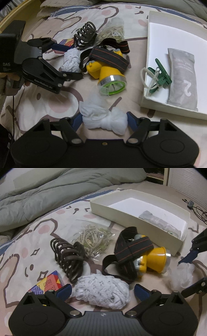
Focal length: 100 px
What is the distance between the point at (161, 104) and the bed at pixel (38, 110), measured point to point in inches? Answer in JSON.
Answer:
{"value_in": 10.3}
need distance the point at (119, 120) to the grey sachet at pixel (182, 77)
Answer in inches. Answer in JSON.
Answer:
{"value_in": 5.5}
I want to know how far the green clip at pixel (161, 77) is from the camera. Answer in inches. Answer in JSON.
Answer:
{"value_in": 5.8}
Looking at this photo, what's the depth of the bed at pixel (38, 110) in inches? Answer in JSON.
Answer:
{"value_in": 7.9}
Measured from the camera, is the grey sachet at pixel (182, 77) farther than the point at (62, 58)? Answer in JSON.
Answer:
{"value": false}
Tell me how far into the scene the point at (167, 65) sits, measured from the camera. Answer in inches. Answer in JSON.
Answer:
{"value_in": 6.9}
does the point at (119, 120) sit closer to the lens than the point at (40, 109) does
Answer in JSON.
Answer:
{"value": true}
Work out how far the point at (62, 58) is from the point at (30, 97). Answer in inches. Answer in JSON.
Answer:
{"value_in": 6.1}
